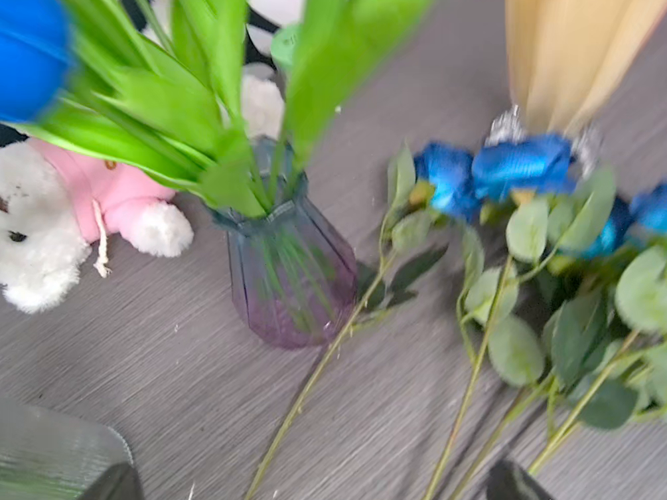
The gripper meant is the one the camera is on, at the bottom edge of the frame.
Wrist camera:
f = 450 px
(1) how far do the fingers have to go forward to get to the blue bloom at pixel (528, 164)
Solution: 22.3 cm
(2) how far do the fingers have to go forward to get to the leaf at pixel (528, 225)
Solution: 20.2 cm
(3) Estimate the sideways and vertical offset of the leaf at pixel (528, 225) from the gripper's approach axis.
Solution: 14.7 cm to the right, 3.8 cm down
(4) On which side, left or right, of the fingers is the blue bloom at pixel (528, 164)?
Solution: Right
